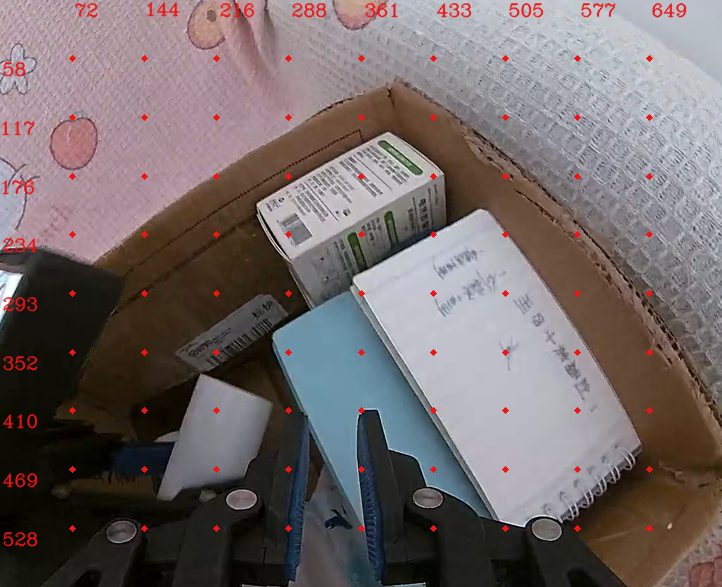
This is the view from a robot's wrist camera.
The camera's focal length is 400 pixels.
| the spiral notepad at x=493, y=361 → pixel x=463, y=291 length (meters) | 0.037 |
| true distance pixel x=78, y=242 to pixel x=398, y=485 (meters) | 0.499 |
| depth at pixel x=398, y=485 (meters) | 0.084 |
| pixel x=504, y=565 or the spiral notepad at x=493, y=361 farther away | spiral notepad at x=493, y=361 |
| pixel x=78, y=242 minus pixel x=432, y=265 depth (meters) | 0.212 |
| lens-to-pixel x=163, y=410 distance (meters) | 0.333 |
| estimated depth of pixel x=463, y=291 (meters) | 0.187 |
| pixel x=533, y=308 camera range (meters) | 0.183 |
